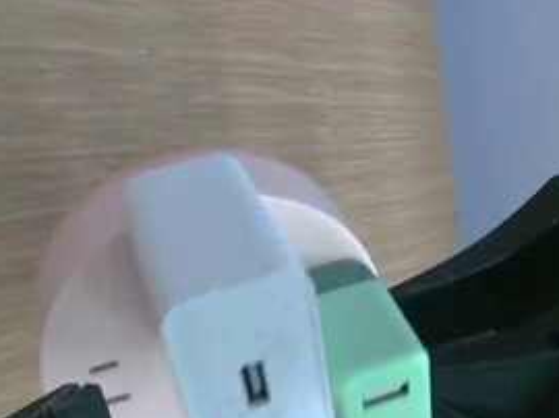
So how far away from us is the green plug at pixel <386, 381> in this picture?
1) 12.7 cm
2) 19.2 cm
Answer: 2)
How far is the white plug at pixel <220, 321> from me, looking through this camera?
1) 16.0 cm
2) 7.9 cm
Answer: 1)
Estimate the distance that separates the green plug at pixel <386, 381> and the surface at <92, 104>.
1) 23.1 cm
2) 69.2 cm
3) 40.0 cm
Answer: 1)
